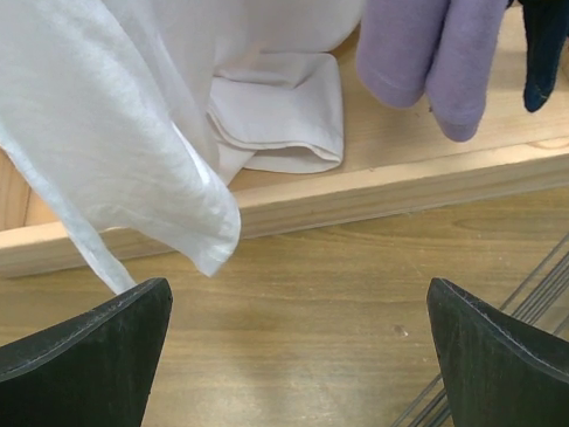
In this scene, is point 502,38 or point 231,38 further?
point 502,38

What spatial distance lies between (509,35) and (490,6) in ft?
0.986

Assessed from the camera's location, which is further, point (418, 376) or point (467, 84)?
point (418, 376)

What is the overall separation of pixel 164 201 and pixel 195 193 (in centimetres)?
1.7

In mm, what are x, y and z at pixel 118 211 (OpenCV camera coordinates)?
(-79, -1, 224)

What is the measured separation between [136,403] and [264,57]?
0.363 metres

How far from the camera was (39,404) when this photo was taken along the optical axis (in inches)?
3.28

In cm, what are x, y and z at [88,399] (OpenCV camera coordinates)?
(-4.2, 4.0, 10.0)

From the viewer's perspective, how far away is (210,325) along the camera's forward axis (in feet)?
1.181

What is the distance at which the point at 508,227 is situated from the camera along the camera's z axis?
1.202 ft

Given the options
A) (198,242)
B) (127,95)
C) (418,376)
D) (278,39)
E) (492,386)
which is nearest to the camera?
(492,386)

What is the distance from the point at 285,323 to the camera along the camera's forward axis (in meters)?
0.353

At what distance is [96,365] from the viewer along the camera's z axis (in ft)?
0.341

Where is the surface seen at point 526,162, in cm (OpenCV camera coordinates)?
(18.5, -3.9, 33.9)

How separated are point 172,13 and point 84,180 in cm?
9.7

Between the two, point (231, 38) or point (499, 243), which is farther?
point (231, 38)

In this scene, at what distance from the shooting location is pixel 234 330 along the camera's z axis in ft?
1.168

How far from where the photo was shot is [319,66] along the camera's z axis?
16.71 inches

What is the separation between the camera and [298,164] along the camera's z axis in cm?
40.4

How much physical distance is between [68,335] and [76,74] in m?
0.084

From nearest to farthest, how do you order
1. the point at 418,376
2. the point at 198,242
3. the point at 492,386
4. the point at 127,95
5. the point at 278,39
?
the point at 492,386 < the point at 127,95 < the point at 198,242 < the point at 418,376 < the point at 278,39

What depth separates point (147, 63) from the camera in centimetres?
17.3

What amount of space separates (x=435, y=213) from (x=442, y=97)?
0.461 feet
